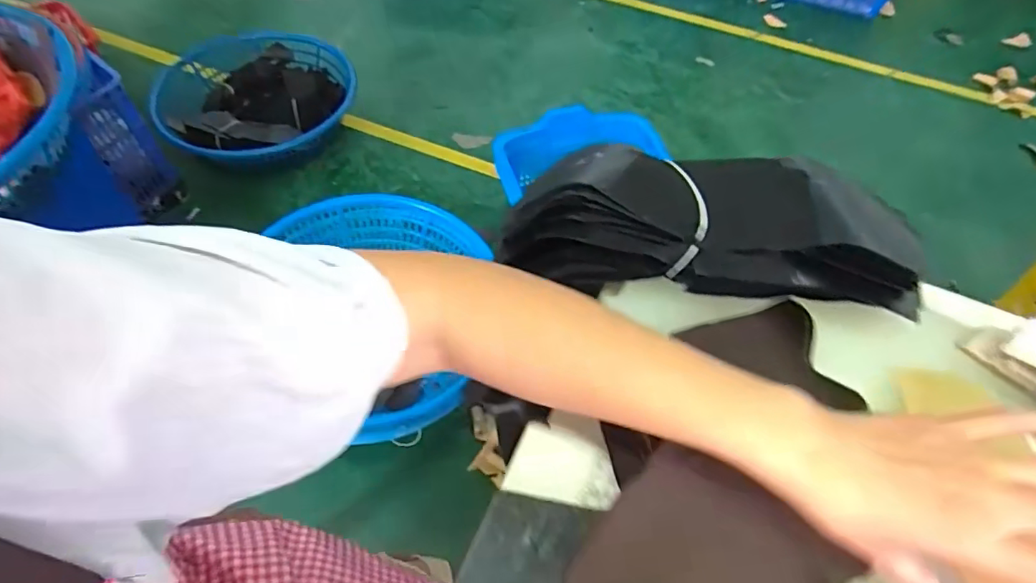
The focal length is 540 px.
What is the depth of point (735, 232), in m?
0.361
